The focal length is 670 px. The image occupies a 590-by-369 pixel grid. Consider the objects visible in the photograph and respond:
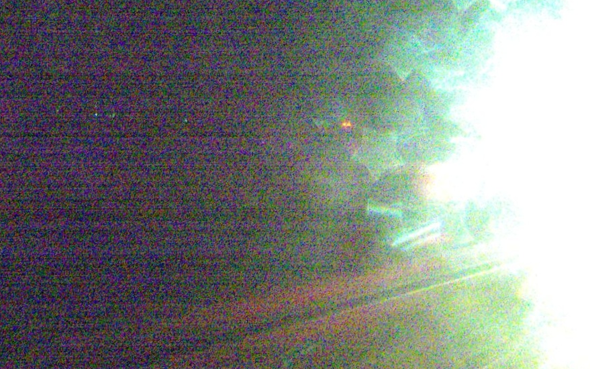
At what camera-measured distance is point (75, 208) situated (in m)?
6.08

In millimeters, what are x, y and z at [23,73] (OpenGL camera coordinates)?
(-1946, 763, -4509)

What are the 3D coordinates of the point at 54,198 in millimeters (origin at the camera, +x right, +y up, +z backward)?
(-1792, -111, -4777)

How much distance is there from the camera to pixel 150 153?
5.77m

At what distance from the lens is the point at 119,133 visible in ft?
16.5

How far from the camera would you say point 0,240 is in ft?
27.6

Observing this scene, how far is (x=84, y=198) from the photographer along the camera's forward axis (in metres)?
5.02

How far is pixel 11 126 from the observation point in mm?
4475

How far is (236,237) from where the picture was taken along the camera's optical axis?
33.9 ft

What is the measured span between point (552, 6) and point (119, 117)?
1504 inches

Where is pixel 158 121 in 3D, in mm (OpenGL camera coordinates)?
(-1119, 493, -5368)

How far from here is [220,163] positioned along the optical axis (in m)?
6.31

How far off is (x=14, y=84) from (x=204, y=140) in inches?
74.5

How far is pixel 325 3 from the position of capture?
29507 mm
